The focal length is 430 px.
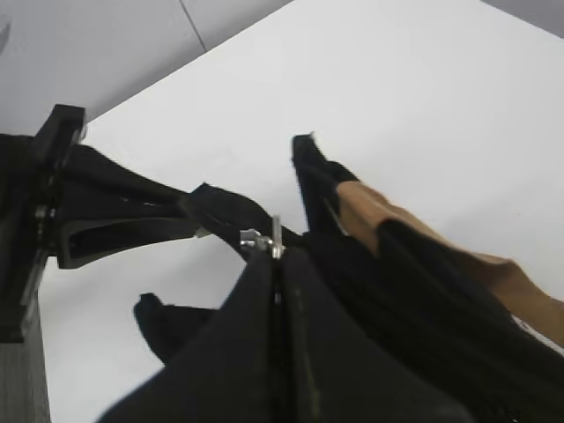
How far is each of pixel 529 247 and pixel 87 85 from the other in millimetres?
561

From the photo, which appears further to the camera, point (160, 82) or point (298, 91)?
point (160, 82)

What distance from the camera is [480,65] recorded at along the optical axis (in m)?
0.399

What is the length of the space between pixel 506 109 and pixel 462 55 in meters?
0.079

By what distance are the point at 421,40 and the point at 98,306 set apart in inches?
16.08

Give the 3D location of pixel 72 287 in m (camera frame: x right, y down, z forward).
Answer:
(-0.207, 0.090, 0.427)

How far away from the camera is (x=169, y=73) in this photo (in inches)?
24.80

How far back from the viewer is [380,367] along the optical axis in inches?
2.67

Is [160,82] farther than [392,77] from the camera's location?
Yes

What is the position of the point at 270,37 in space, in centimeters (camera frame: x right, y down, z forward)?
(-1.6, -19.5, 53.5)

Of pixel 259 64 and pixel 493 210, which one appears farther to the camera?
pixel 259 64

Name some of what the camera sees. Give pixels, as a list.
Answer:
- zipper (263, 239)

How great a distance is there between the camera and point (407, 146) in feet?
1.240

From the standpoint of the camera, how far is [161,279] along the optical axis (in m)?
0.394

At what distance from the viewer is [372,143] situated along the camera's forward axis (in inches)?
15.50

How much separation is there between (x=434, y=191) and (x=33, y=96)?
20.81 inches

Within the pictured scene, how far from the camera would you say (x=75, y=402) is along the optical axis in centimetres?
35.8

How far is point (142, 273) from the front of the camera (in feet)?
1.332
